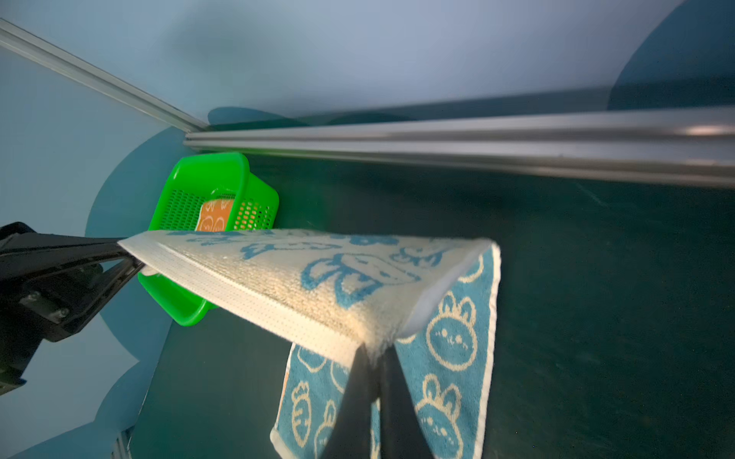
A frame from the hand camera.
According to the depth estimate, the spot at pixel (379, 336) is 86 millimetres from the camera.
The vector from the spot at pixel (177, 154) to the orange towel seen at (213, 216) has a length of 201 millimetres.
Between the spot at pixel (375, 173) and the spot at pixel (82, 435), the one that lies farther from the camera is the spot at pixel (82, 435).
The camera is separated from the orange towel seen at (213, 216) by 583 millimetres.
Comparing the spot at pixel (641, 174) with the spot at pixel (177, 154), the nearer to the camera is the spot at pixel (641, 174).
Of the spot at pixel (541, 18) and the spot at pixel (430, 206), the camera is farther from the spot at pixel (430, 206).
